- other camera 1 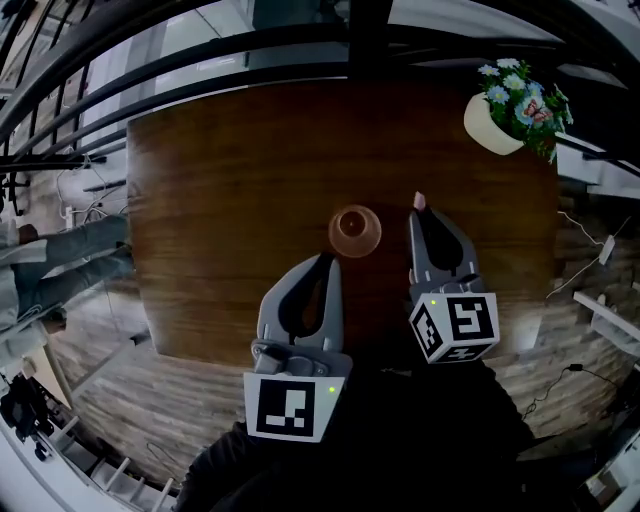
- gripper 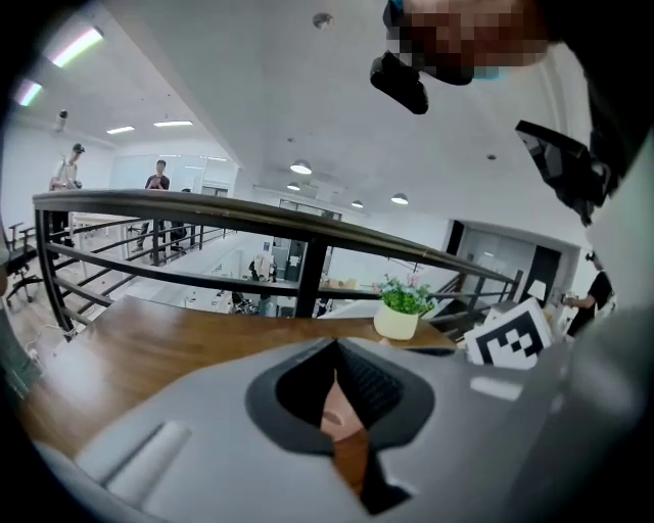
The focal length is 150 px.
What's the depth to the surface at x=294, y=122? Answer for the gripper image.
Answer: 256cm or so.
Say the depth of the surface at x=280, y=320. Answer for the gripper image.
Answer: It's 36cm away.
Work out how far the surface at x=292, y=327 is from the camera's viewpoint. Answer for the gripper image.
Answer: The camera is 35cm from the surface at x=292, y=327.
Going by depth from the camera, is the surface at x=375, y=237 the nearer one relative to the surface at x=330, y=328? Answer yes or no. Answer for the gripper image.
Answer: no
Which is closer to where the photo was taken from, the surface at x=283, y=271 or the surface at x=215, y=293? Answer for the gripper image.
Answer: That's the surface at x=215, y=293.
